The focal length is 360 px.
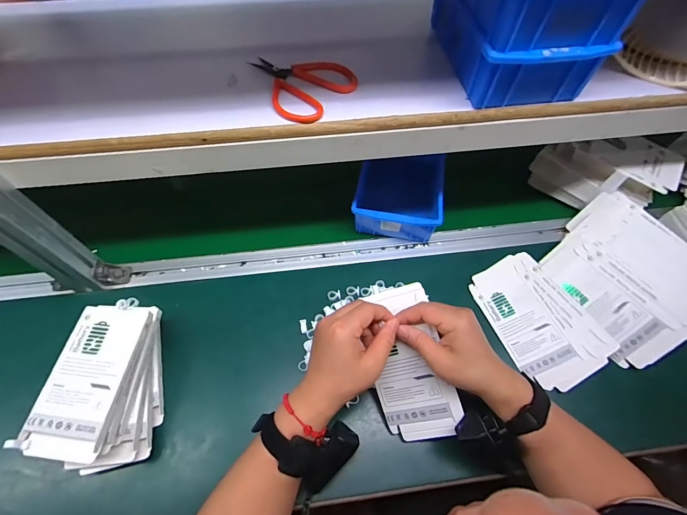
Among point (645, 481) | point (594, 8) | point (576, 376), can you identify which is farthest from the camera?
point (576, 376)

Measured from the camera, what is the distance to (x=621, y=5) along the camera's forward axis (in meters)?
0.304

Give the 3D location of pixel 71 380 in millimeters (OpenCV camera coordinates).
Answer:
(-286, 130, 374)

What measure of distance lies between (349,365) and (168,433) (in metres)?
0.253

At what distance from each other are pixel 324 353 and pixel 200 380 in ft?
0.675

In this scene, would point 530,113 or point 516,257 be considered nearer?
point 530,113

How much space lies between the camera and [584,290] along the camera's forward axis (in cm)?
50.3

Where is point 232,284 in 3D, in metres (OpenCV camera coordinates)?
(-0.163, 0.040, 0.525)

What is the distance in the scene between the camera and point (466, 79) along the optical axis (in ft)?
1.290

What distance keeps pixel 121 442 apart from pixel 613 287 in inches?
25.02

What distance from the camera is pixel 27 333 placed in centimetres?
48.9

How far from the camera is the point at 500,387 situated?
0.352m

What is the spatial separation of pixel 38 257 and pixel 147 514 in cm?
32.2

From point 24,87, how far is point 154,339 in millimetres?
343

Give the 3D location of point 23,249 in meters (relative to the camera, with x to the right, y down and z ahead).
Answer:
(-0.369, -0.009, 0.410)

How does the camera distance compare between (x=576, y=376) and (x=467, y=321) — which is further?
(x=576, y=376)

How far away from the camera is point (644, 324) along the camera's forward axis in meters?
0.465

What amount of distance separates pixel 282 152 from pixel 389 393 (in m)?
0.307

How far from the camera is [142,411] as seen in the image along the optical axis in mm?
408

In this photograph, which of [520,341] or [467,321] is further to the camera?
[520,341]

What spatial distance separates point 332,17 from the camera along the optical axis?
0.528m

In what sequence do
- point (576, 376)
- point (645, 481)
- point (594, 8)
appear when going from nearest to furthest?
point (594, 8) → point (645, 481) → point (576, 376)

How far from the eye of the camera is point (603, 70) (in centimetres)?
42.6
